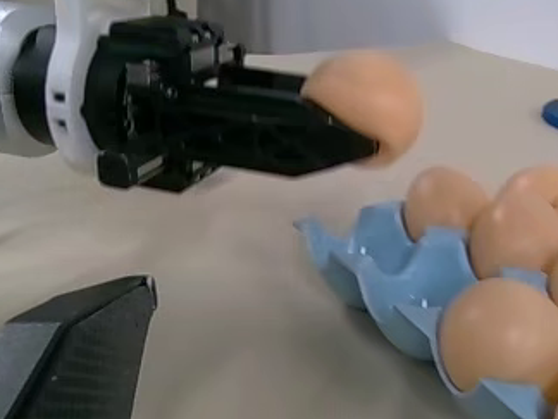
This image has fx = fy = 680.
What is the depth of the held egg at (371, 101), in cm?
24.0
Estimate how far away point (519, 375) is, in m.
0.204
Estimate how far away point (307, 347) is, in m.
0.266
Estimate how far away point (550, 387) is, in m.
0.205
